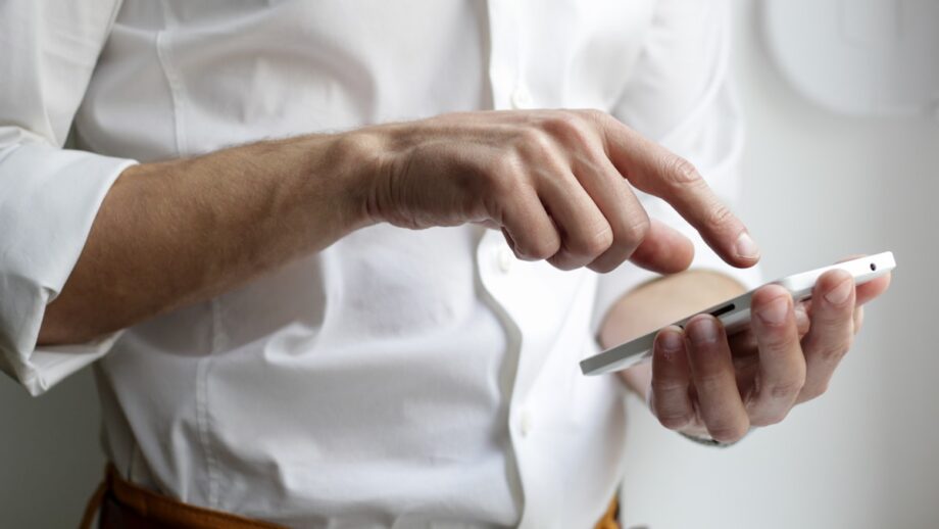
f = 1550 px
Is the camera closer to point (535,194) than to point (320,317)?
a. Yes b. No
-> a
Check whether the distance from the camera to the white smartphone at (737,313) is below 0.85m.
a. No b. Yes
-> b
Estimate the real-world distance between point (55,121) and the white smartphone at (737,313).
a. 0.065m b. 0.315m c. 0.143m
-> b
